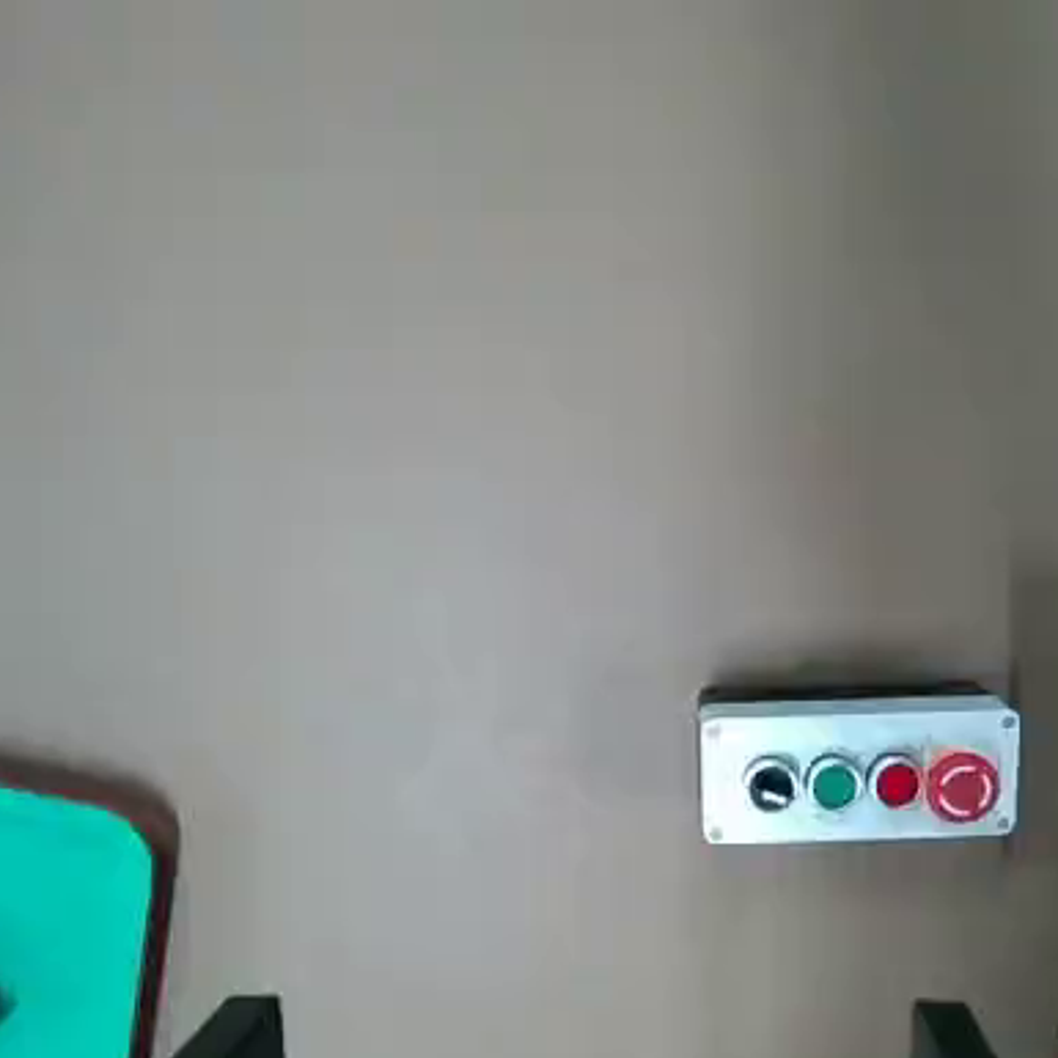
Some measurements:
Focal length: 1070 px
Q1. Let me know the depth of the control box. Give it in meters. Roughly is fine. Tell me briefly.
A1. Roughly 0.57 m.

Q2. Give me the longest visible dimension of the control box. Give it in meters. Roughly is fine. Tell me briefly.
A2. 0.17 m, roughly.

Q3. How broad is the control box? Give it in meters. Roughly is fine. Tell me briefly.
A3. Around 0.08 m across.

